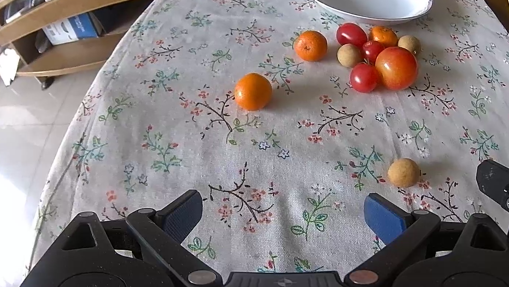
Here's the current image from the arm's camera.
Question: If the large orange-red tomato at (x=396, y=64) had been mistakenly moved to exactly where the orange at (x=253, y=90) is, which way would it need to go back in the image, left or right?
Answer: Right.

Question: If a text caption were centered exactly between the orange at (x=253, y=90) and the large orange-red tomato at (x=396, y=64), on which side of the caption would the orange at (x=253, y=90) be: right or left?
Answer: Left.

